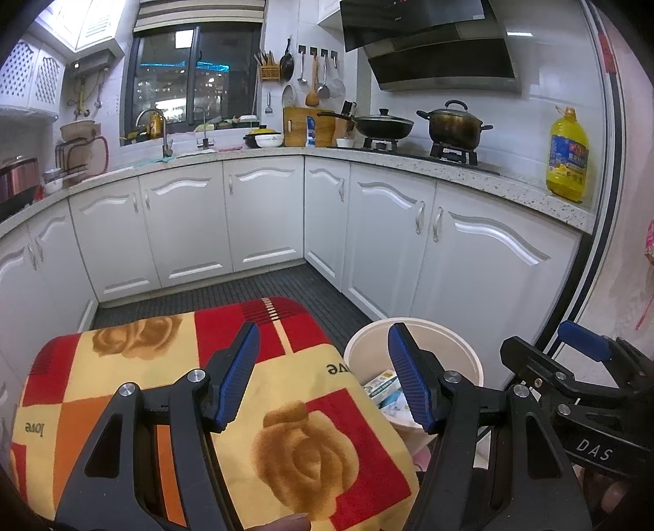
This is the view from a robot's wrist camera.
depth of pixel <331, 360> - 0.3 m
camera range to pixel <260, 198> - 1.3 m
depth reading for pixel <375, 62> - 1.1 m
shallower of pixel <380, 307> and pixel <237, 99> - pixel <380, 307>
line length pixel <333, 237> to pixel <260, 198> - 0.5 m
pixel <205, 133> / pixel <331, 360> distance - 1.7 m
viewer distance to pixel <333, 237> - 1.2 m
pixel <237, 99> to pixel <380, 307> dist - 1.8 m
